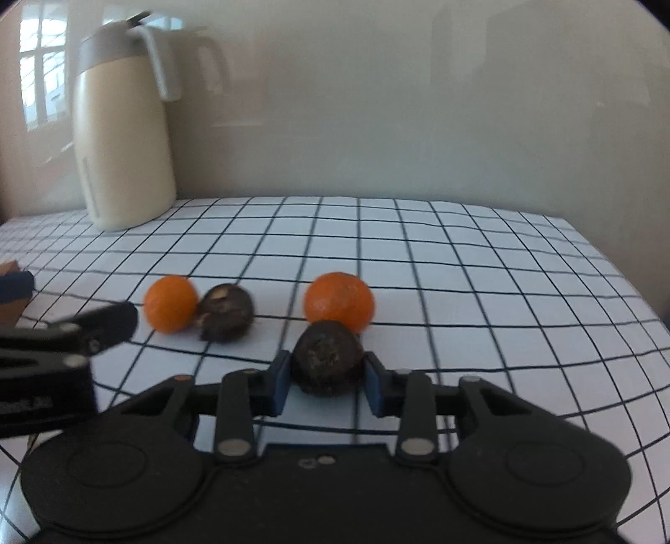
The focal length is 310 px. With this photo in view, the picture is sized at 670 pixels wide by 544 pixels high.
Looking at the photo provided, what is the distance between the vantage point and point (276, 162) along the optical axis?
0.388 meters

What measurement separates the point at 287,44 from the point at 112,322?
1.198 feet

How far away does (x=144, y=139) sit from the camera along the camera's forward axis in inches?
11.72

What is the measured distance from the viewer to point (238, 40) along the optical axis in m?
0.294

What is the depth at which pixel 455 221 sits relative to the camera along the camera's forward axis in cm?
33.9

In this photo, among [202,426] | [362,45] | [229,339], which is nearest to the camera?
[202,426]

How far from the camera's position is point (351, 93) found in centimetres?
33.1

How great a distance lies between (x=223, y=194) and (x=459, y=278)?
1.102ft

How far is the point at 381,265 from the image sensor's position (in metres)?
0.264

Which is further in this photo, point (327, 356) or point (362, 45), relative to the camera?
point (362, 45)

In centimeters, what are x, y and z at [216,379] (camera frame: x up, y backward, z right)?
(-5.6, -16.6, -6.4)

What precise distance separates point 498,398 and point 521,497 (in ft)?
0.131

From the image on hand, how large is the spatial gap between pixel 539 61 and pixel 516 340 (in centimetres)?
37.6

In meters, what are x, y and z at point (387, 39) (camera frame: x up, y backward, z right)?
(0.293, -0.286, 0.072)

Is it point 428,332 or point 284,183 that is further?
point 284,183

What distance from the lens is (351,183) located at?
15.70 inches

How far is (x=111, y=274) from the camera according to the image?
0.255 meters

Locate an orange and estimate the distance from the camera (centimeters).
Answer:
(338,302), 17.3 centimeters
